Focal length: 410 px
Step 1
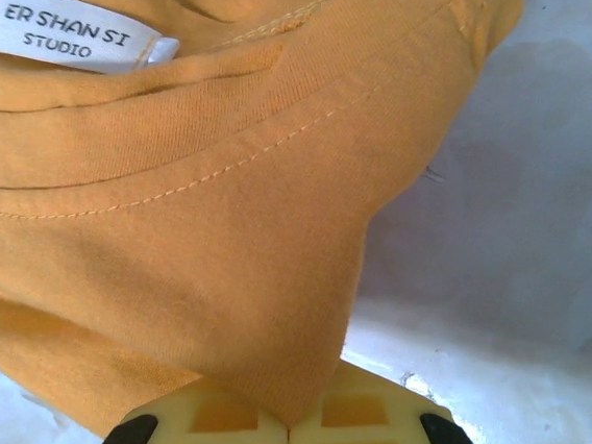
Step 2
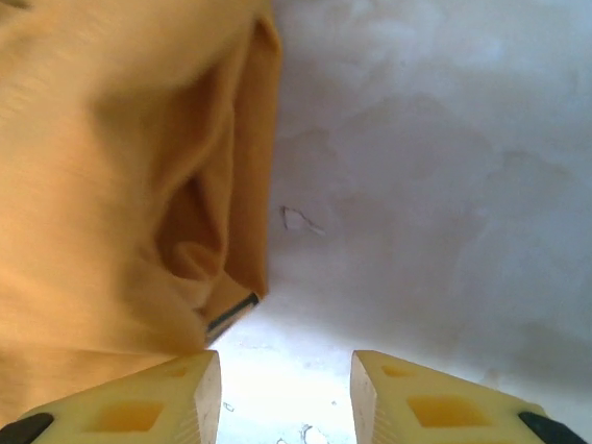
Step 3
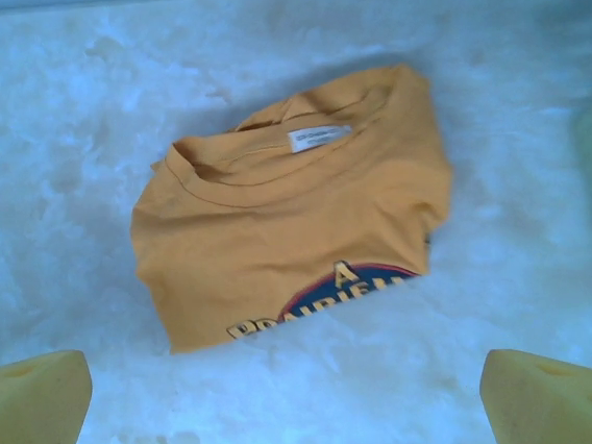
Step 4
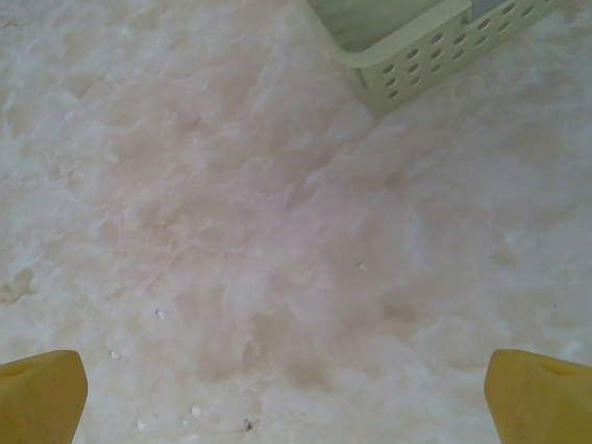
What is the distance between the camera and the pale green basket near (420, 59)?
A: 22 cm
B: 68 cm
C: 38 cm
A
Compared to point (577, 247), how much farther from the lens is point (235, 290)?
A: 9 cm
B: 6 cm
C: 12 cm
B
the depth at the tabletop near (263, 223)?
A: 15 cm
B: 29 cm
B
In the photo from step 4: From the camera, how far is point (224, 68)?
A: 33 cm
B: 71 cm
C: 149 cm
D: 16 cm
A
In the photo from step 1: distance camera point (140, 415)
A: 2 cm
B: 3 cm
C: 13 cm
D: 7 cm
D
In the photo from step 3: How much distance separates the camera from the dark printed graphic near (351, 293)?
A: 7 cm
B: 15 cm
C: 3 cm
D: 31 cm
D
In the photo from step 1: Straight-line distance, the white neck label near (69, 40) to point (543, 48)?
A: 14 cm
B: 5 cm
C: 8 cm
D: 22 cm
A
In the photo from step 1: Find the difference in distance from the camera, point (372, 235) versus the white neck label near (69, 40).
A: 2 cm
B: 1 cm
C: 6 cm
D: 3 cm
D
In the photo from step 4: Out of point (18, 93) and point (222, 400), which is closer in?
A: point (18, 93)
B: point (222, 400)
B
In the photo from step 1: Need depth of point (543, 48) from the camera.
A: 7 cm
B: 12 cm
B
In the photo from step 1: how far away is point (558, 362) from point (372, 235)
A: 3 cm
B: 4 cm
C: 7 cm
C
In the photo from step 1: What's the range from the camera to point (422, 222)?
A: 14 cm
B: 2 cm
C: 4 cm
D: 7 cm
A
